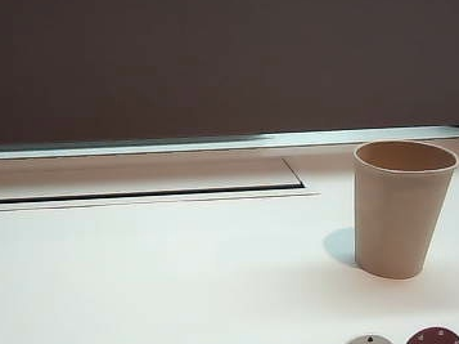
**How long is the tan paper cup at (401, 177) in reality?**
Around 109 mm

